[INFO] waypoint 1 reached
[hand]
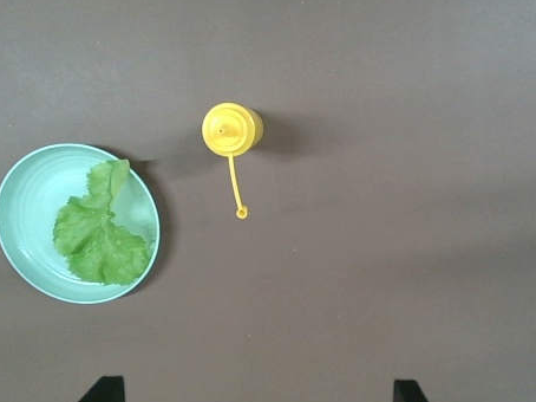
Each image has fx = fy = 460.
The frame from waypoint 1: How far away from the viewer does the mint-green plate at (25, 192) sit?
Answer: 57.4 cm.
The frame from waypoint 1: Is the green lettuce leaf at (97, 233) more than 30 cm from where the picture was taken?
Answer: Yes.
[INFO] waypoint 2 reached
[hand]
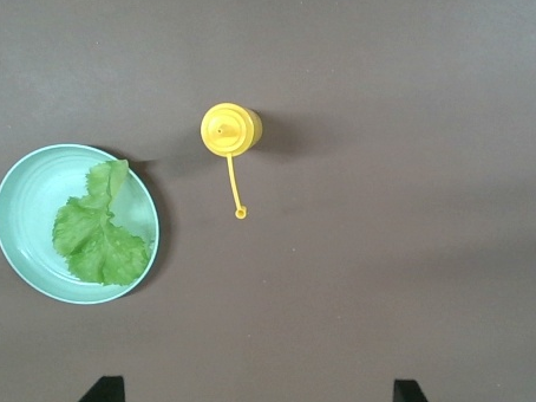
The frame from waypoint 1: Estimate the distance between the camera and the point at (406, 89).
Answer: 53.4 cm.
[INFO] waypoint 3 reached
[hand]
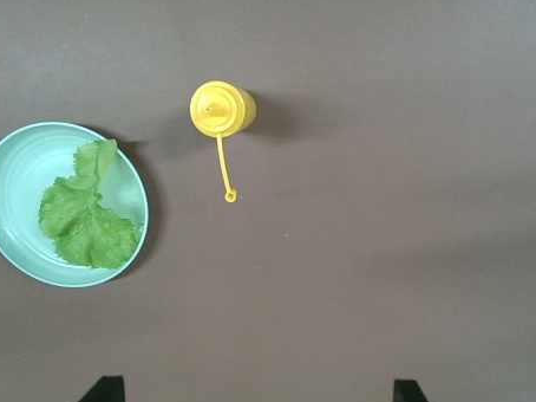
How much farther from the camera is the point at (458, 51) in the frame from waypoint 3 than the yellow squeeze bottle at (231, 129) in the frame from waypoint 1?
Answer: 10.3 cm.
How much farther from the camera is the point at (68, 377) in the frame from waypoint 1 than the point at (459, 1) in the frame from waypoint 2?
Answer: 11.3 cm.
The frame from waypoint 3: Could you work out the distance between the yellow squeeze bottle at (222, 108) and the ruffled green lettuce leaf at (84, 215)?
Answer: 26.3 cm.
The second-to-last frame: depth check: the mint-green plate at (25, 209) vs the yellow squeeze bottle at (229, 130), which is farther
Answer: The mint-green plate.
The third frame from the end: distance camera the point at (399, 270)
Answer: 57.3 cm.
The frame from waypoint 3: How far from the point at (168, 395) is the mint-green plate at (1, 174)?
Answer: 35.2 cm.
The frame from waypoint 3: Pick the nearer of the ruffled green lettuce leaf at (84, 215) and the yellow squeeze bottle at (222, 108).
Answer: The yellow squeeze bottle.
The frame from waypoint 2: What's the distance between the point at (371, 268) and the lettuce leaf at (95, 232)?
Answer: 34.6 cm.
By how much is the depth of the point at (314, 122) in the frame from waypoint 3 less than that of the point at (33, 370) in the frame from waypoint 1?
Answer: 9.4 cm.
